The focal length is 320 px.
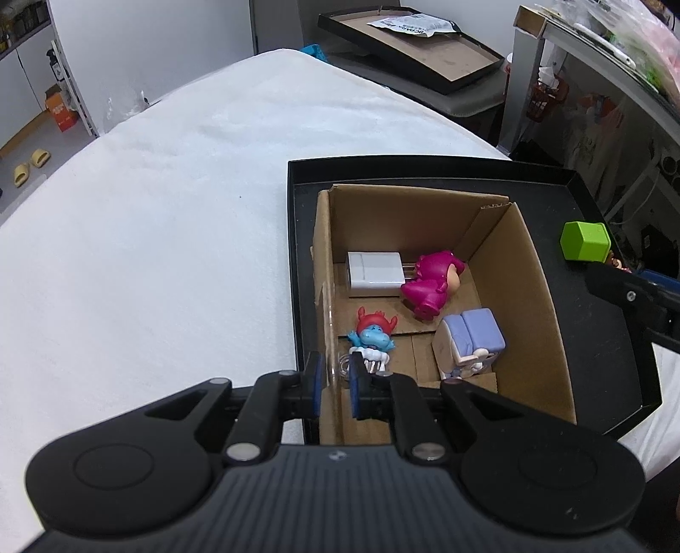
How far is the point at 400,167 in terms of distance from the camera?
1.109 feet

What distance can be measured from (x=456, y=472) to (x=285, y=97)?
532 mm

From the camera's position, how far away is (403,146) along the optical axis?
0.393 m

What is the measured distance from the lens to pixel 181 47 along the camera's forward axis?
3.326 ft

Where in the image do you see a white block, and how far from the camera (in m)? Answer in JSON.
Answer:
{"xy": [374, 272], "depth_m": 0.259}

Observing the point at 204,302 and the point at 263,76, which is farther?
the point at 263,76

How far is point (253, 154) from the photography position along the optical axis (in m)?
0.376

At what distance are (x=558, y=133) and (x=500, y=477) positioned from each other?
3.086ft

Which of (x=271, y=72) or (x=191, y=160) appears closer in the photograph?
(x=191, y=160)

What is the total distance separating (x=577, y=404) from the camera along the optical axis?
239 mm

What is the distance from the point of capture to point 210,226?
320mm

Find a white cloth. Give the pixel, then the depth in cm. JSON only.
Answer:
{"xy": [170, 213], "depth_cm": 32.8}

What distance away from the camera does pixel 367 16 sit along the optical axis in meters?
0.607

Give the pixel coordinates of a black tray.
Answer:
(298, 238)

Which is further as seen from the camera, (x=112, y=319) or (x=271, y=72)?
(x=271, y=72)

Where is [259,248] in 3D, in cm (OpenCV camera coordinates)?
(-7.6, -3.5, 30.8)

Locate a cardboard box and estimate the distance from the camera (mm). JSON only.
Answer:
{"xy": [527, 272], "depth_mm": 207}

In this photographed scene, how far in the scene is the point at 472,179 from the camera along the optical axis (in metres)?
0.359

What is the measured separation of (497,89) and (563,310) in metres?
0.590

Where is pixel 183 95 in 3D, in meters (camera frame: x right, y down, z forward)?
(-0.282, -0.346, 0.459)

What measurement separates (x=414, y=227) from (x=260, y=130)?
0.288 meters
